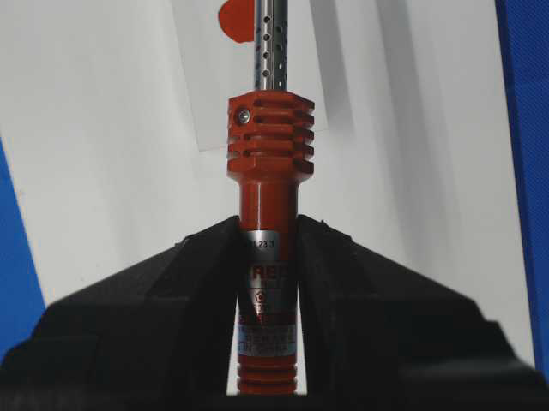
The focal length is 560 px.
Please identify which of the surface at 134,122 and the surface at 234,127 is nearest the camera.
The surface at 234,127
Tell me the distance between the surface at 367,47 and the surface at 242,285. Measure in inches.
Roughly 5.5 in
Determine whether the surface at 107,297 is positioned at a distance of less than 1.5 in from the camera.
No
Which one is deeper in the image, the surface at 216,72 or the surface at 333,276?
The surface at 216,72
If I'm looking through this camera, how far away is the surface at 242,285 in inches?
Roughly 5.8 in
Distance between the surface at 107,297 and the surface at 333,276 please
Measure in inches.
Roughly 1.5 in
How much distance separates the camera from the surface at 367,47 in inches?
Roughly 9.5 in
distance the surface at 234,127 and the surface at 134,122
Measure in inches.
Roughly 4.1 in
